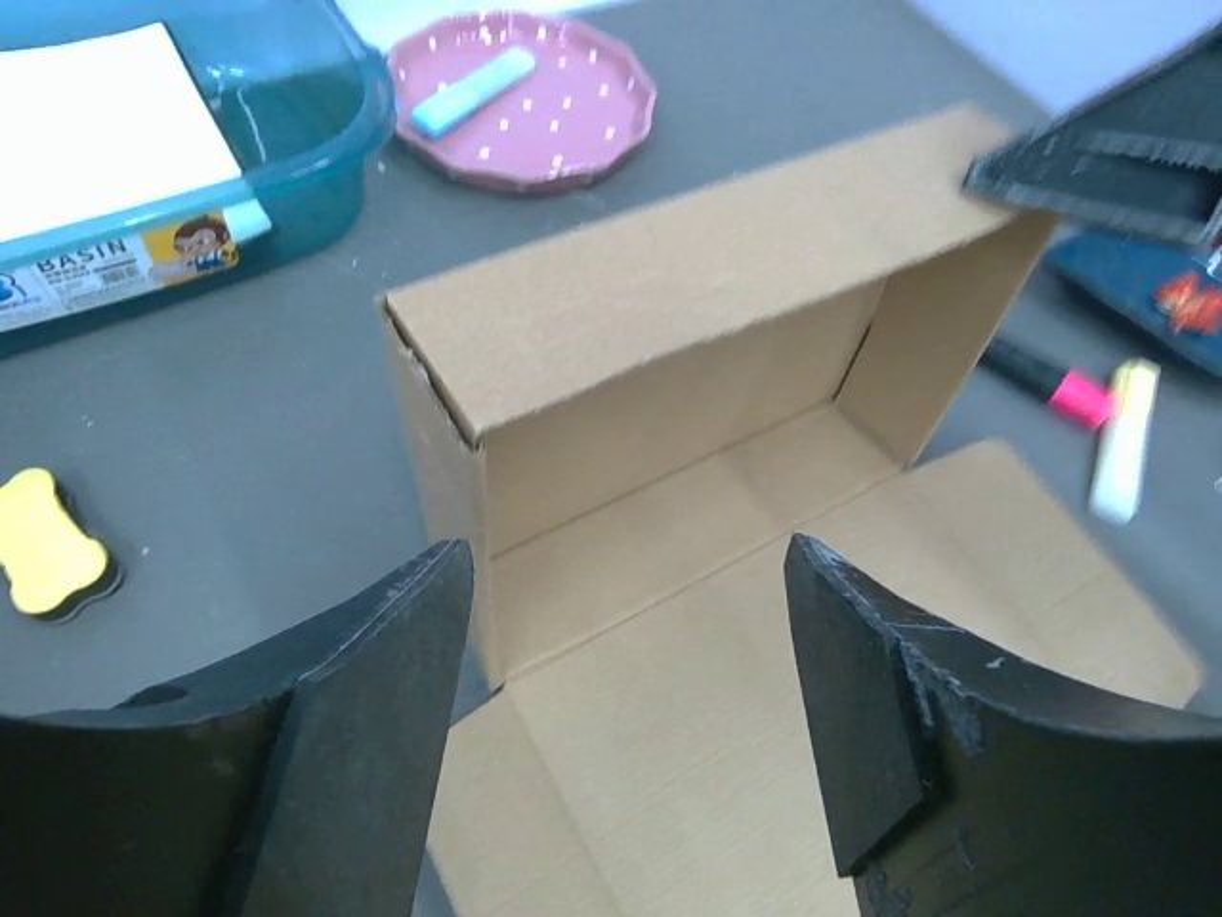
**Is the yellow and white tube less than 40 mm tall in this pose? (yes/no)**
Yes

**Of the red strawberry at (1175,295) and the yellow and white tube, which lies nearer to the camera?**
The yellow and white tube, it seems.

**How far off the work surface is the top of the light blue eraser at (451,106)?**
Its top is 28 mm up.

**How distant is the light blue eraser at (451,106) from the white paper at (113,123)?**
Roughly 204 mm.

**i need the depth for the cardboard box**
The depth is 338 mm.

